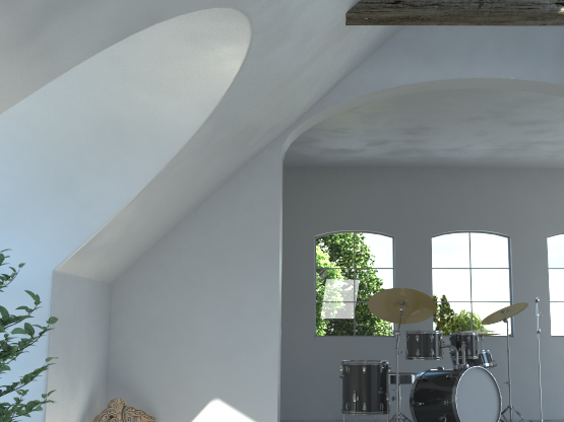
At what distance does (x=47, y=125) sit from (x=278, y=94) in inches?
48.3

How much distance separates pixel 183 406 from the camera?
216 inches

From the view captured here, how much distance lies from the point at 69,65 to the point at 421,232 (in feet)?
27.3

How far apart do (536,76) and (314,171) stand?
212 inches

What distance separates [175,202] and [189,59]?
4.42ft

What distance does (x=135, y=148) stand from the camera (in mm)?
4333

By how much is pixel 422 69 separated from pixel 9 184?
2649 mm

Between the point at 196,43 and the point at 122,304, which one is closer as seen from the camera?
the point at 196,43

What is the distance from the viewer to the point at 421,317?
8.28m

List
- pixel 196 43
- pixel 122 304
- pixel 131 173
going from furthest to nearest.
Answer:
1. pixel 122 304
2. pixel 131 173
3. pixel 196 43

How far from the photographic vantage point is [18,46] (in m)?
2.42

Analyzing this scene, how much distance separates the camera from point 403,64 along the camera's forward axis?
5694 millimetres

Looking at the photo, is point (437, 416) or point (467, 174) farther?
point (467, 174)

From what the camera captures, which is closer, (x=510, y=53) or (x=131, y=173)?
(x=131, y=173)

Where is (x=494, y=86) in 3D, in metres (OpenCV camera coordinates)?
(1.40, -0.82, 5.85)

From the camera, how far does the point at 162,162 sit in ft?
14.3

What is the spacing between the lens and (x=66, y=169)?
14.4ft

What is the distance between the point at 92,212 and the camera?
4446 mm

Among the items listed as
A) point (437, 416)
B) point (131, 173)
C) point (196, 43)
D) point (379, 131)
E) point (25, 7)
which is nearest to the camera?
point (25, 7)

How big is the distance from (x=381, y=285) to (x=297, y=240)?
3.73 ft

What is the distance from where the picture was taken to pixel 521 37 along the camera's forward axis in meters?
5.67

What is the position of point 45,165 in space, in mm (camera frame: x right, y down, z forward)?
(-1130, -220, 4391)

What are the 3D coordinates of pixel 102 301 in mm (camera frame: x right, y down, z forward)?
(-1043, 525, 5375)
